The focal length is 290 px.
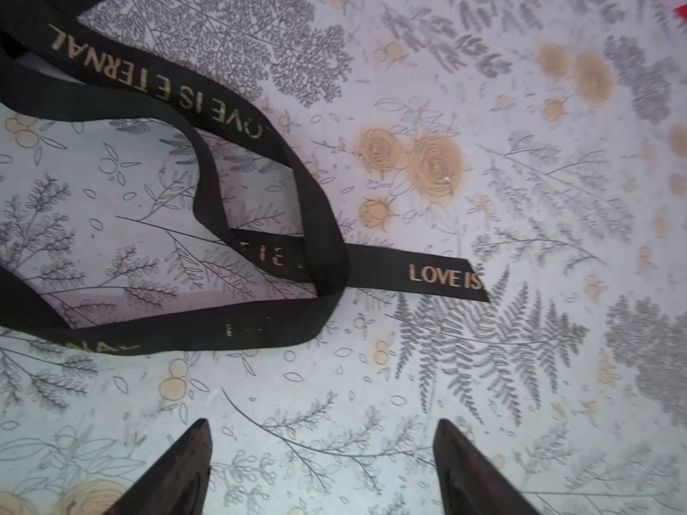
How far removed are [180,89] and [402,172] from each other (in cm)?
13.6

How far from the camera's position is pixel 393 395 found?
0.578 feet

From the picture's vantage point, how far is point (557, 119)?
9.54 inches

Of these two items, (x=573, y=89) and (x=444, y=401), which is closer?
(x=444, y=401)

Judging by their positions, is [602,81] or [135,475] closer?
[135,475]

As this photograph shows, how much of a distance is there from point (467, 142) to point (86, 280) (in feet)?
0.805

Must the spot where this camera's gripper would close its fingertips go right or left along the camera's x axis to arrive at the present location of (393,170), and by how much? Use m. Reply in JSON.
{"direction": "right", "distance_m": 0.039}

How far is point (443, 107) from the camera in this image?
211mm

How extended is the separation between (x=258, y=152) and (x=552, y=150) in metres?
0.223

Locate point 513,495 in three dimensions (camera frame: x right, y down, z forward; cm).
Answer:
(3.8, 4.9, 6.4)

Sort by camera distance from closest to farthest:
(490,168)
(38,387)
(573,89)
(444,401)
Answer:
(38,387) → (444,401) → (490,168) → (573,89)

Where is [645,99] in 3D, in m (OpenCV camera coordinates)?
(0.259, -0.127, 0.274)

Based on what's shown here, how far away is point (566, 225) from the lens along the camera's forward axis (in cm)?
23.3

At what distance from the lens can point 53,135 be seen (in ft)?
0.456

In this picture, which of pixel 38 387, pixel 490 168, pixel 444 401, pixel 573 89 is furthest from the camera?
pixel 573 89

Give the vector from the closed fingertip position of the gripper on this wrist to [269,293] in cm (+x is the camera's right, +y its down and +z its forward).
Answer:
(-3.6, -3.5, 6.9)

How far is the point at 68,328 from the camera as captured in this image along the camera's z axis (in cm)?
13.1

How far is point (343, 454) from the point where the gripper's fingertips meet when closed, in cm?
8.9

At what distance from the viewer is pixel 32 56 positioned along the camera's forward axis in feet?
0.459

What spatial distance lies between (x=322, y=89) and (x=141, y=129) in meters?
0.107

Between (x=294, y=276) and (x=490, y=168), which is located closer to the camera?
(x=294, y=276)

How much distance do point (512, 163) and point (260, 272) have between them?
0.197 m

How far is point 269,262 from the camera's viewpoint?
0.160 metres

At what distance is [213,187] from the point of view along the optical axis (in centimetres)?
15.4

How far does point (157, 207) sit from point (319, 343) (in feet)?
0.370

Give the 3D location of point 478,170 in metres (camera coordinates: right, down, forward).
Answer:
(0.095, -0.057, 0.214)

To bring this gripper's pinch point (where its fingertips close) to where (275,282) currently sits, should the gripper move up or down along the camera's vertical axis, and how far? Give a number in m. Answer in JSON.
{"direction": "up", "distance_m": 0.041}
